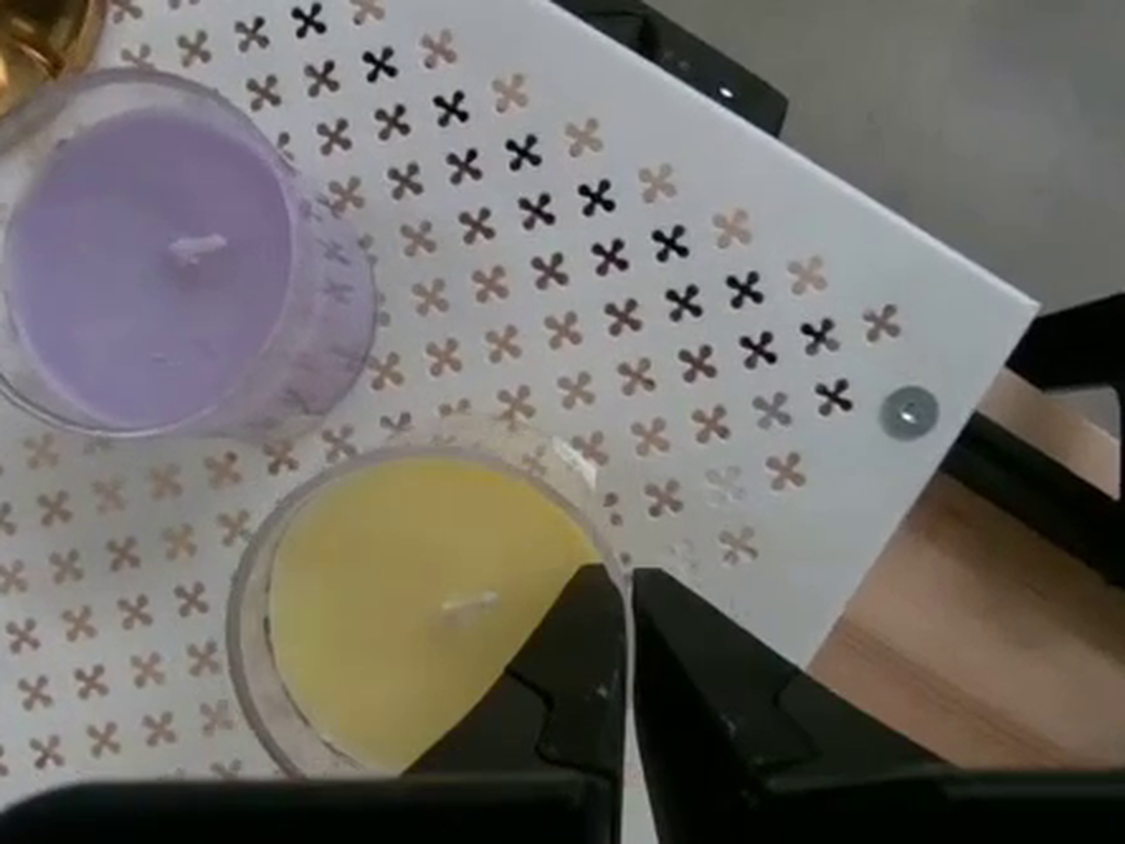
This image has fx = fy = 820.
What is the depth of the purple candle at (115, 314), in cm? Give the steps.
Real span ≈ 5.2 cm
Opposite edges: (21, 402), (285, 157)
Apparent span = √((285 - 21)² + (402 - 157)²) = 360 px
Distance from the camera = focal length · real span / apparent span = 820 · 5.2 / 360 = 11.8 cm
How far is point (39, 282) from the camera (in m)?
0.121
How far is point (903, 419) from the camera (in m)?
0.149
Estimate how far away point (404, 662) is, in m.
0.111
